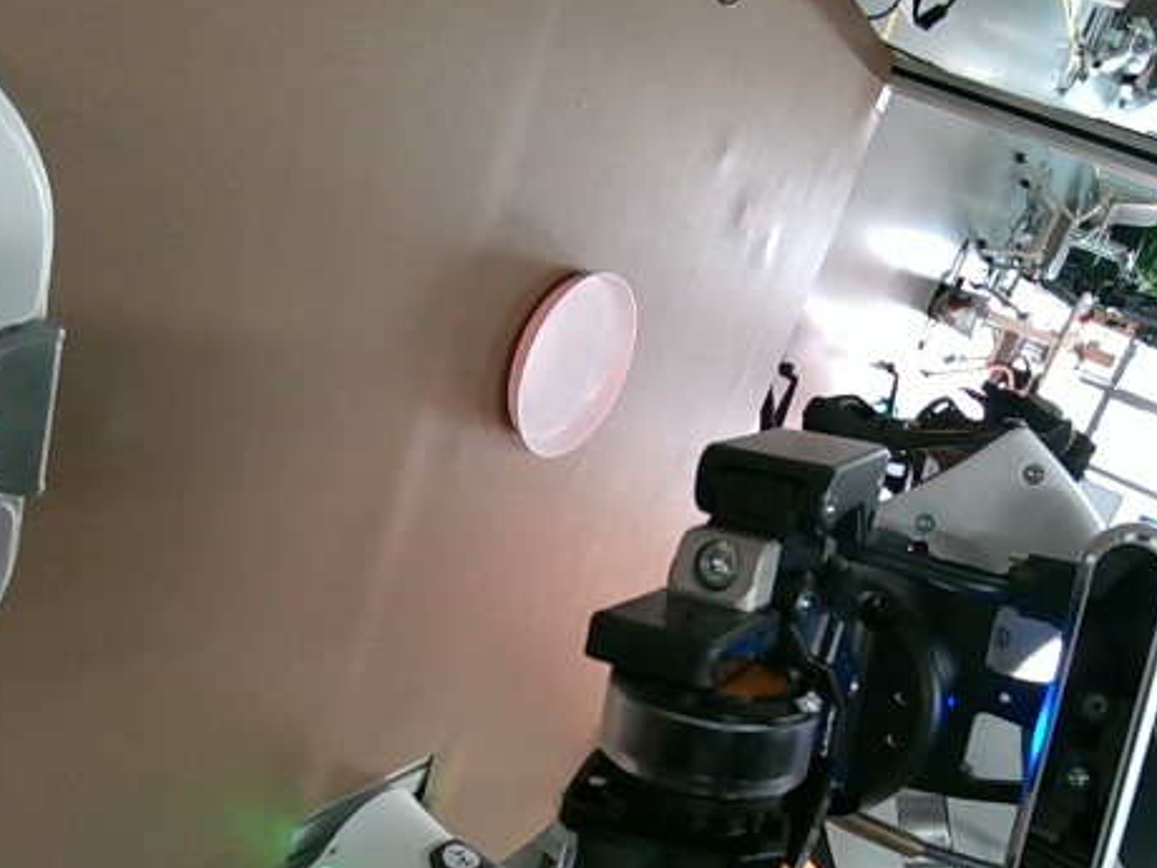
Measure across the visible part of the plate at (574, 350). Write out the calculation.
Actual span ≈ 18.3 cm
Edge pixels: (540, 455), (600, 273)
Span in the image = √((600 - 540)² + (455 - 273)²) = 192 px
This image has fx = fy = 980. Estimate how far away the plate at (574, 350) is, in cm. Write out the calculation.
Distance from the camera = focal length · actual span / span in the image = 980 · 18.3 / 192 = 93.4 cm
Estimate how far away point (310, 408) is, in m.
0.678
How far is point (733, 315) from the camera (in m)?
1.258
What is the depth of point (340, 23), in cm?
55.8
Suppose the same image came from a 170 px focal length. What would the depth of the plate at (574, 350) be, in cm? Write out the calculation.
Distance from the camera = focal length · actual span / span in the image = 170 · 18.3 / 192 = 16.2 cm
